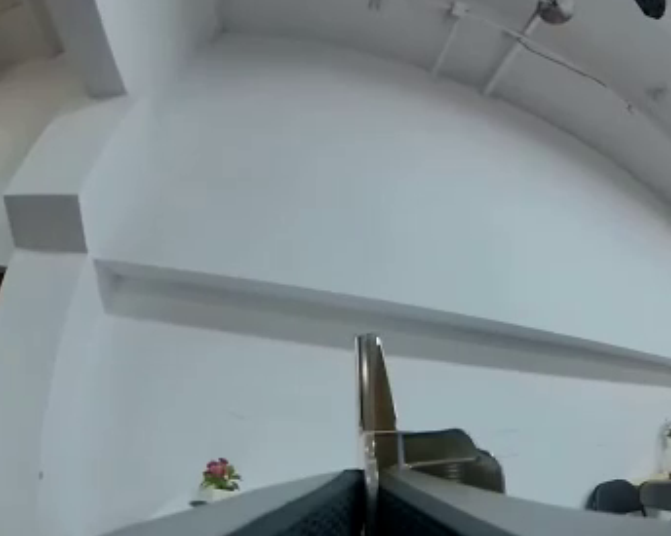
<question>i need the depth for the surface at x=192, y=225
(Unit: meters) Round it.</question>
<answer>1.01 meters</answer>
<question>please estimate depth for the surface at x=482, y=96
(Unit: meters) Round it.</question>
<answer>1.76 meters</answer>
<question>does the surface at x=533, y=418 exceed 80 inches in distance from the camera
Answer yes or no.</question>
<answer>No</answer>
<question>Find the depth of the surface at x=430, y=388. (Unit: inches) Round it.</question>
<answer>40 inches</answer>
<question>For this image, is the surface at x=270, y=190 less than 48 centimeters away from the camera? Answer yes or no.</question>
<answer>No</answer>
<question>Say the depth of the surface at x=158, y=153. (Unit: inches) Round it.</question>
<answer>45 inches</answer>
